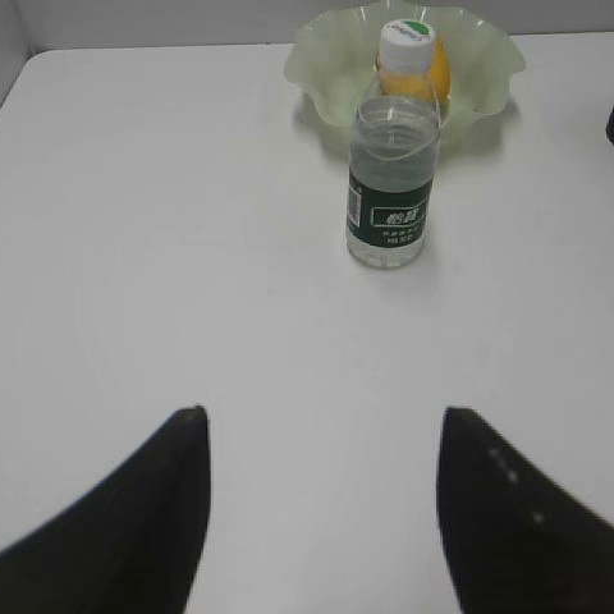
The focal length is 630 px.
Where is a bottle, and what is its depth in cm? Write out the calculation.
Position in the image: (394, 134)
Edge pixels: (352, 141), (439, 146)
Size in the image = √((439 − 352)² + (146 − 141)²) = 87 px
True size ≈ 5.5 cm
Depth = focal length × true size / size in the image = 630 × 5.5 / 87 = 39.8 cm
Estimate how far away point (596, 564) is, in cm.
6.9
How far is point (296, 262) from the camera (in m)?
0.475
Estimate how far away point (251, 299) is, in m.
0.452
